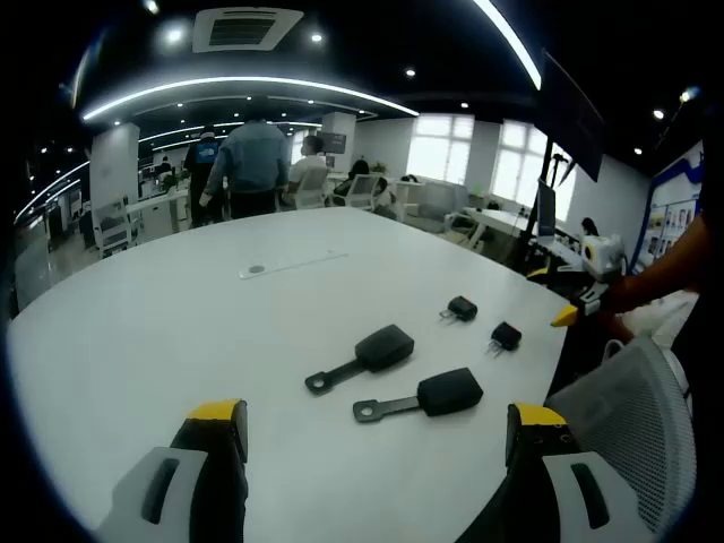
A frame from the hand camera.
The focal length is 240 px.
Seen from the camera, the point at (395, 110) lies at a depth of 4.468 metres.
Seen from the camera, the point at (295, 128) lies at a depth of 5.143 metres.
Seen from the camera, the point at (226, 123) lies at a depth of 4.012 metres.
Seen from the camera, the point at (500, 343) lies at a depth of 0.373 metres.
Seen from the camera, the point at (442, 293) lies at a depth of 0.515 metres.
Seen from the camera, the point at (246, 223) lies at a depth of 0.822 metres.
